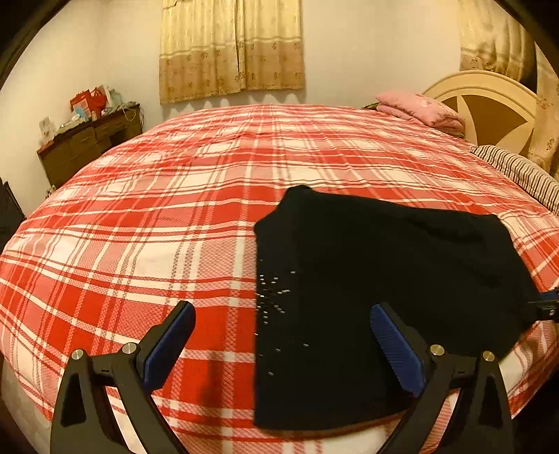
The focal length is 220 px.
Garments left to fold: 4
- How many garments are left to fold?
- 4 garments
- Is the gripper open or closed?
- The gripper is open.
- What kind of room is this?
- A bedroom
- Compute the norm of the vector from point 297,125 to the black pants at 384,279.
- 59.8 centimeters
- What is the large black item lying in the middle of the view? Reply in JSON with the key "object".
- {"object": "piece of folded cloth or clothing"}
